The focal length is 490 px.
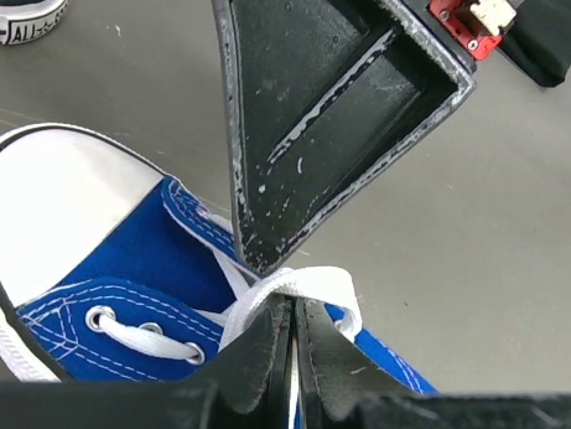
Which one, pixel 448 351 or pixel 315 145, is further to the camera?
pixel 448 351

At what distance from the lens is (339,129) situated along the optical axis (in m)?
0.133

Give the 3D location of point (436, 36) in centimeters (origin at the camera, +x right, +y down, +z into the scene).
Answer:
(3.5, -4.1, 11.4)

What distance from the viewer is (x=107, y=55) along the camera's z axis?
9.56 inches

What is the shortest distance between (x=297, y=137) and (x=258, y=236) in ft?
0.102

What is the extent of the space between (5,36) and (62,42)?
26 millimetres

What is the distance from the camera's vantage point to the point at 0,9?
0.203m

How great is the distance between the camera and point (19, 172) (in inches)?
6.44

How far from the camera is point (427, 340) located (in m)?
0.255

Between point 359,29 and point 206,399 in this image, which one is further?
point 359,29

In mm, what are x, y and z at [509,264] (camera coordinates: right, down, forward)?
(142, 32, 303)

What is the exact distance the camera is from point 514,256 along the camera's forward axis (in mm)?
309

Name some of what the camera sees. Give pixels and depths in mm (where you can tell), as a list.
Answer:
- black cloth (538, 4): 411 mm
- white lace (315, 282)

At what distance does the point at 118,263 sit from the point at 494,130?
0.947 ft

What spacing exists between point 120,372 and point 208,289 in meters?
0.040

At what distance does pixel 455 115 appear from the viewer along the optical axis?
1.106 ft

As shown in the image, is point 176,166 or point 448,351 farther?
point 448,351

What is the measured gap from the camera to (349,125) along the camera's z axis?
0.133m
